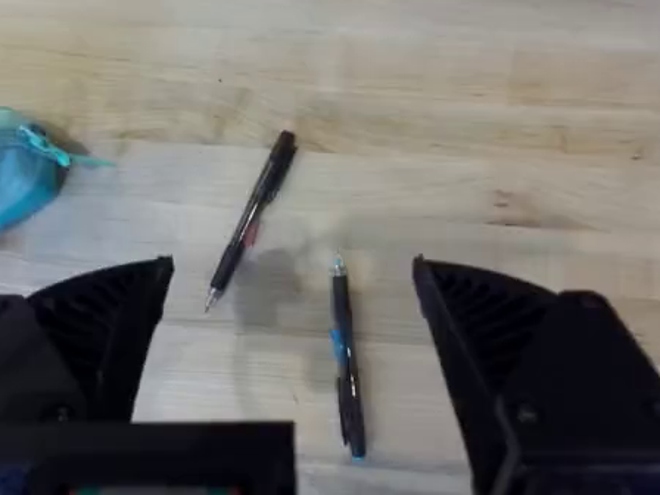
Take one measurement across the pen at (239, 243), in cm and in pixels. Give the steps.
True size ≈ 14.5 cm
Endpoints: (208, 310), (292, 133)
Size in the image = sqrt((292 - 208)^2 + (310 - 133)^2) = 196 px
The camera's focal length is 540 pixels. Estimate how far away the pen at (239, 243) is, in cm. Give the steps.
Depth = focal length * true size / size in the image = 540 * 14.5 / 196 = 39.9 cm
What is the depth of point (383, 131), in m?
0.405
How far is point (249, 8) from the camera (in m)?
0.418
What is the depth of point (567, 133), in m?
0.400
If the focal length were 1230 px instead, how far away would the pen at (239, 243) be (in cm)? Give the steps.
Depth = focal length * true size / size in the image = 1230 * 14.5 / 196 = 91.0 cm
